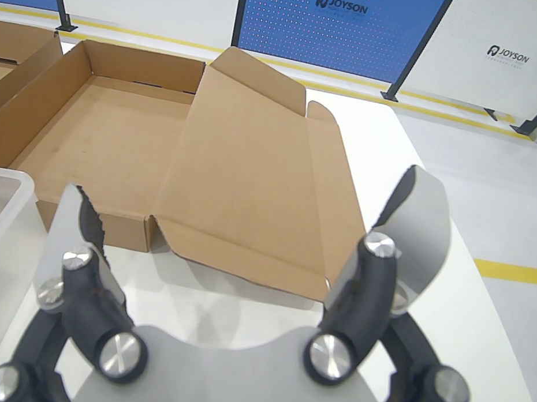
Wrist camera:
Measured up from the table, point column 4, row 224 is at 3.7 inches.
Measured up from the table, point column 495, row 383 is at 0.0 inches.
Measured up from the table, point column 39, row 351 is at 7.8 inches.
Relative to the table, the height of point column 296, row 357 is 8.8 inches.
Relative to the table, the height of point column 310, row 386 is 8.8 inches.
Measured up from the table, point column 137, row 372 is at 8.6 inches.
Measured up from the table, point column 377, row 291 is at 8.8 inches.
